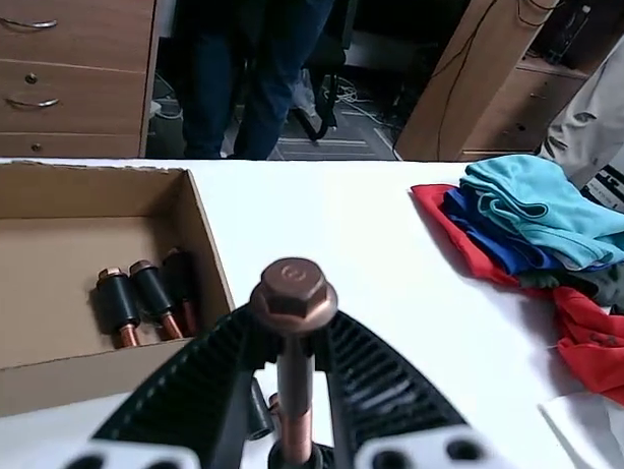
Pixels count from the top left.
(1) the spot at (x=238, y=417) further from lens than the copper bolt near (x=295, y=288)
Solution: no
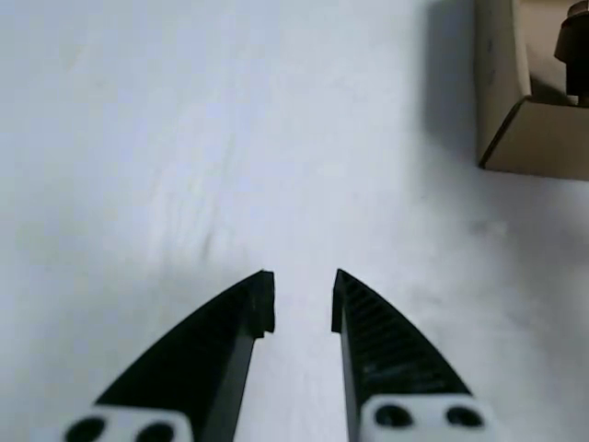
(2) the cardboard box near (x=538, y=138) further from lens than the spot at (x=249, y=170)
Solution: no
